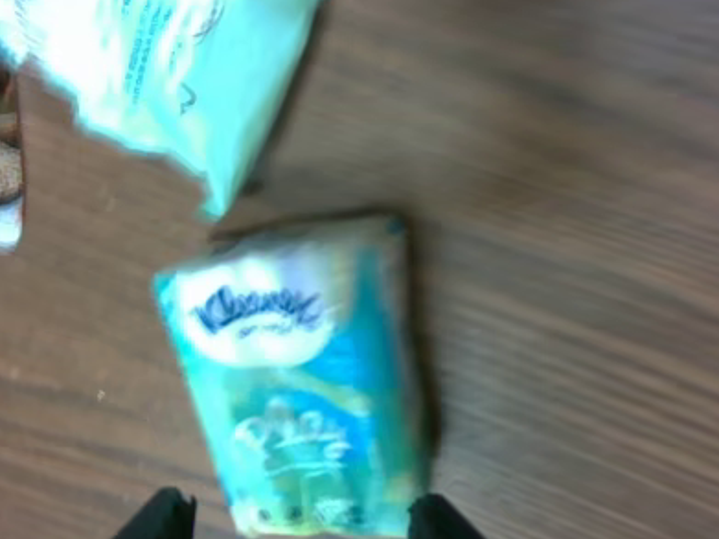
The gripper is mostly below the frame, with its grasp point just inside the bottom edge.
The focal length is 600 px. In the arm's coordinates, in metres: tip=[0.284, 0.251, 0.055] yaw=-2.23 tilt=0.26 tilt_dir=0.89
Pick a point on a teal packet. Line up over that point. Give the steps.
Teal packet: at (280, 308)
Spot straight below the gripper: (363, 401)
Error right in the picture ≈ -0.019 m
Error up in the picture ≈ 0.020 m
Picture right, in the arm's axes = (cos(yaw), sin(yaw)) = (cos(-2.23), sin(-2.23)) = (-0.612, -0.790)
Picture up, in the arm's axes = (-sin(yaw), cos(yaw)) = (0.790, -0.612)
Move = error right × picture right + error up × picture up = -0.019 × (-0.612, -0.790) + 0.020 × (0.790, -0.612) = (0.027, 0.003) m
Goal = tip + move = (0.284, 0.251) + (0.027, 0.003) = (0.311, 0.254) m
Length of the move = √(0.027² + 0.003²) = 0.027 m
Lined up to begin with (within 0.02 m)? 0.027 ≥ 0.02, so no
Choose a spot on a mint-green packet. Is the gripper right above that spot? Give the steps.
Mint-green packet: at (170, 50)
Spot straight below the gripper: (363, 401)
Error right in the picture ≈ -0.040 m
Error up in the picture ≈ 0.069 m
Picture right, in the arm's axes = (cos(yaw), sin(yaw)) = (cos(-2.23), sin(-2.23)) = (-0.612, -0.790)
Picture up, in the arm's axes = (-sin(yaw), cos(yaw)) = (0.790, -0.612)
Move = error right × picture right + error up × picture up = -0.040 × (-0.612, -0.790) + 0.069 × (0.790, -0.612) = (0.079, -0.011) m
Goal = tip + move = (0.284, 0.251) + (0.079, -0.011) = (0.363, 0.240) m
Length of the move = √(0.079² + (-0.011)²) = 0.080 m
Lined up (within 0.02 m)? 0.080 ≥ 0.02, so no
